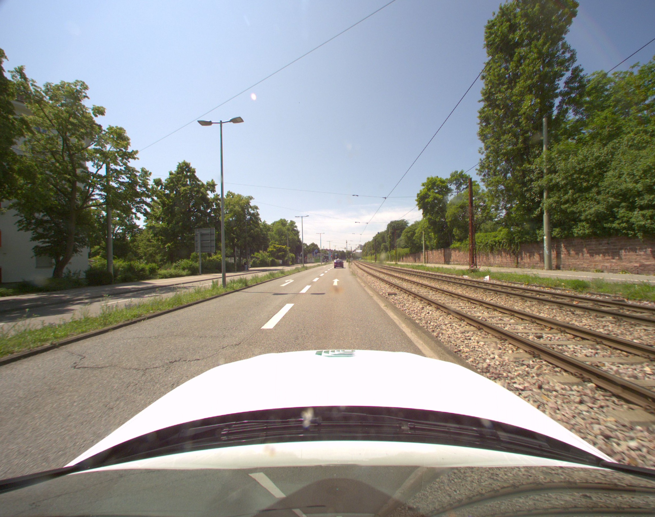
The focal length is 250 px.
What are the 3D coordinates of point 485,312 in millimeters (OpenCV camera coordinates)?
(3880, 1381, 6187)

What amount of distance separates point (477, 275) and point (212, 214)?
46.3 metres

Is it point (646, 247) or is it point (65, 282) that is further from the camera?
point (65, 282)

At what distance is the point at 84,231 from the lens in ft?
55.6

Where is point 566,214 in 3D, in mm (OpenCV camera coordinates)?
(15847, -2842, 16587)

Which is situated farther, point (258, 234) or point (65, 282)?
point (258, 234)

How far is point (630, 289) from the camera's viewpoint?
7889mm

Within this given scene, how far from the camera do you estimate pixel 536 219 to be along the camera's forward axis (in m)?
18.9

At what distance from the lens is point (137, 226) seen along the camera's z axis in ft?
171

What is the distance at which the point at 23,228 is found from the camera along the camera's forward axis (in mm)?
18961

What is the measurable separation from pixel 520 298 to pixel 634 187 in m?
10.2

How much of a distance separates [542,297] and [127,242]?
6501 centimetres

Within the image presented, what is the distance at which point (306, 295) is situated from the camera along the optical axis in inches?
401

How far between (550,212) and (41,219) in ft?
112

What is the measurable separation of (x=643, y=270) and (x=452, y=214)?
1795cm

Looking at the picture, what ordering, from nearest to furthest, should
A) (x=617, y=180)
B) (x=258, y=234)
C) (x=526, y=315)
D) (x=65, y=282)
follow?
1. (x=526, y=315)
2. (x=617, y=180)
3. (x=65, y=282)
4. (x=258, y=234)

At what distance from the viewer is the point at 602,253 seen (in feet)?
45.0

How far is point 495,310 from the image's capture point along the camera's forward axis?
21.0 ft

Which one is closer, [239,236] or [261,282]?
[261,282]

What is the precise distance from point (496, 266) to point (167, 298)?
25828 millimetres

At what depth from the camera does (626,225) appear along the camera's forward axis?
476 inches

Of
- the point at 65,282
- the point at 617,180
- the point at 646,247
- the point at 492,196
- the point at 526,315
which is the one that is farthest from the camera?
the point at 492,196

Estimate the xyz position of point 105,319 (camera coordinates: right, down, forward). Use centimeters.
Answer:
(-524, 142, 566)
